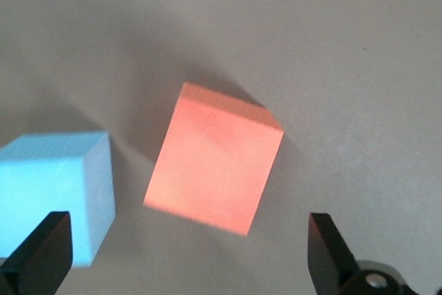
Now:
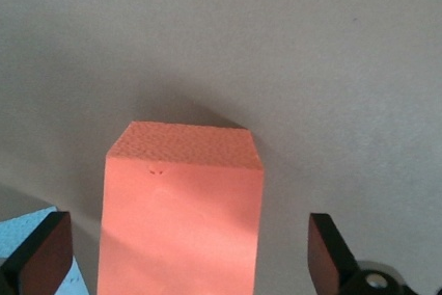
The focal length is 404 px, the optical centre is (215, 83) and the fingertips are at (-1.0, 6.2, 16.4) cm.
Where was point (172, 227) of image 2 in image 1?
[211, 157]
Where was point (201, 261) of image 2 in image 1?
[225, 185]
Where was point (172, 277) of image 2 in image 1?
[202, 192]
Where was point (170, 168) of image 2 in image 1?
[221, 116]
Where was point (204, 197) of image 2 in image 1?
[239, 141]
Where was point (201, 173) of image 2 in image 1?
[241, 125]
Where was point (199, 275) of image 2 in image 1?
[221, 195]
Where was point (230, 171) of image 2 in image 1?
[261, 128]
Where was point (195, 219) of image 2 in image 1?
[228, 155]
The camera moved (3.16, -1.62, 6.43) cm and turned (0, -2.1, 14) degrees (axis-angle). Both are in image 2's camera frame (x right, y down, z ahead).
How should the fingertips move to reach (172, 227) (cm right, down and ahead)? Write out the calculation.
In image 1: (211, 157)
Lens distortion: small
Corrected for the turn = (211, 157) rotated by (0, 2.1, -14) degrees = (244, 154)
Disparity in y = 154 - 227 = -73 px
Pixels from centre = 154 - 83 = 71 px
Depth = (focal length × move down - pixels from centre × move ahead) / disparity = (404 × (-1.62) - 71 × 6.43) / (-73) = (-654.48 - 456.53) / (-73) = -1111.01 / (-73) = 15.2 cm
Right of the camera = (x - centre x) × depth / focal length = (172 - 215) × 15.2 / 404 = -1.6 cm
Down from the camera = (y - centre y) × depth / focal length = (227 - 83) × 15.2 / 404 = 5.4 cm
Offset = (right, down, depth) - fingertips = (-1.6, 5.4, 15.2) - (-1.0, 6.2, 16.4) = (-0.6, -0.8, -1.2) cm
Between the fingers? yes
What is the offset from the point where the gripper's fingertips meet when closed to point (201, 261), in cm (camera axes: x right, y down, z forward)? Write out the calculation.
In image 1: (225, 185)
Lens distortion: small
Corrected for the turn = (225, 185) rotated by (0, 2.1, -14) degrees = (264, 178)
Disparity in y = 178 - 261 = -83 px
Pixels from centre = 178 - 83 = 95 px
Depth = (focal length × move down - pixels from centre × move ahead) / disparity = (404 × (-1.62) - 95 × 6.43) / (-83) = (-654.48 - 610.85) / (-83) = -1265.33 / (-83) = 15.2 cm
Right of the camera = (x - centre x) × depth / focal length = (201 - 215) × 15.2 / 404 = -0.5 cm
Down from the camera = (y - centre y) × depth / focal length = (261 - 83) × 15.2 / 404 = 6.7 cm
Offset = (right, down, depth) - fingertips = (-0.5, 6.7, 15.2) - (-1.0, 6.2, 16.4) = (0.5, 0.5, -1.2) cm
Between the fingers? yes
